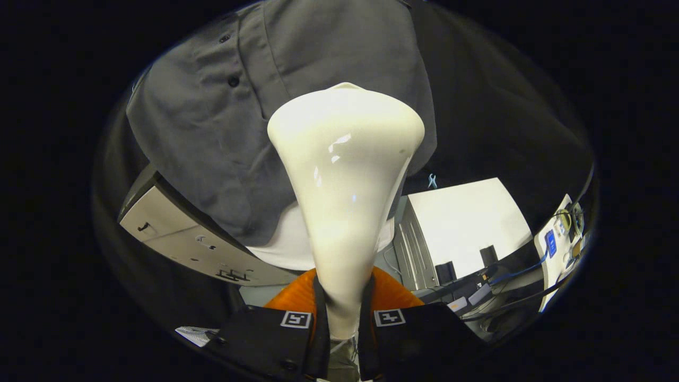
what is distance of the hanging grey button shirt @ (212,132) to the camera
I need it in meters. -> about 0.160 m
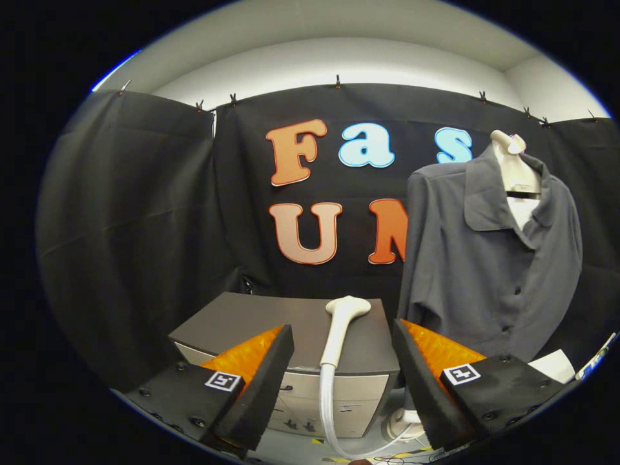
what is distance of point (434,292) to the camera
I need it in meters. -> about 0.261 m
